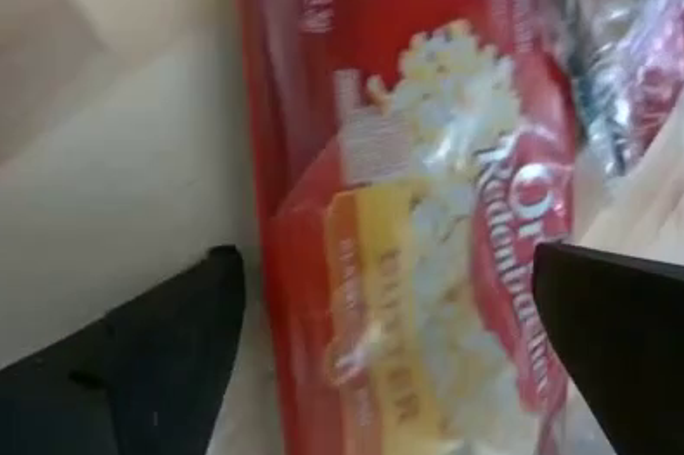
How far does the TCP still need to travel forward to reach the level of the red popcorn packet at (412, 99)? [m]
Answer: 0.006 metres
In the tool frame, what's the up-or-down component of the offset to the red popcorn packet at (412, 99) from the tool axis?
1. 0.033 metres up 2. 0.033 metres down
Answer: 1
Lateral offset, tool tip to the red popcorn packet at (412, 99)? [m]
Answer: 0.005 metres right
